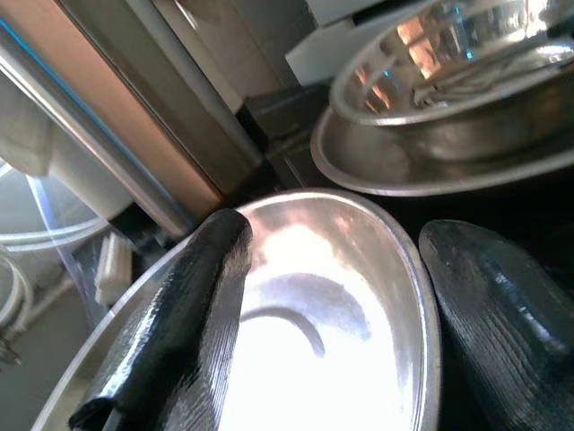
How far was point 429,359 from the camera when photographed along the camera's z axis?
87mm

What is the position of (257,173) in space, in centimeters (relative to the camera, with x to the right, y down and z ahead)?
(-2.6, -3.5, 32.3)

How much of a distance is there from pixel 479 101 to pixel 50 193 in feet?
1.514

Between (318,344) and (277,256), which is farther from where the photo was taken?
(277,256)

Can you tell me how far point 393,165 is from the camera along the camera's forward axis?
192 millimetres

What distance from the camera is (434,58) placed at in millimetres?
219

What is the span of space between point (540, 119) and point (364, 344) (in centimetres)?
11.1

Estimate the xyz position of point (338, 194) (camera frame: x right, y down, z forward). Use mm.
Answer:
(24, -9, 168)

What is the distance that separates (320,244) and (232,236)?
10.4 centimetres

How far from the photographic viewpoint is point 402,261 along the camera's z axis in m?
0.122

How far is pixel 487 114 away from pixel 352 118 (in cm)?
5.8

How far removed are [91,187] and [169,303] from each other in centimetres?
35.0

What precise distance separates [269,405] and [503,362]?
4.15 inches

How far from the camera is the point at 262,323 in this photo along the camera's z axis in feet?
0.582

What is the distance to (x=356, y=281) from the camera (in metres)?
0.158

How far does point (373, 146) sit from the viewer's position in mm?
207

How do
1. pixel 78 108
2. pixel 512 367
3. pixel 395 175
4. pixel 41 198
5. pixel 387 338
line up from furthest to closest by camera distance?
pixel 41 198, pixel 78 108, pixel 395 175, pixel 387 338, pixel 512 367

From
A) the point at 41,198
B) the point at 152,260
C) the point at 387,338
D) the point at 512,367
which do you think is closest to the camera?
the point at 512,367

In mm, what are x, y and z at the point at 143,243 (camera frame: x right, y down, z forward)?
(-141, 31, 351)

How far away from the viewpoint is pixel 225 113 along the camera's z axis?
0.292m

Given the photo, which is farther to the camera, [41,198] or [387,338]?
[41,198]

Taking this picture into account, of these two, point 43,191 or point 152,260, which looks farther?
point 43,191

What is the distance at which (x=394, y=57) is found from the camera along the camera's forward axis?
0.217 metres
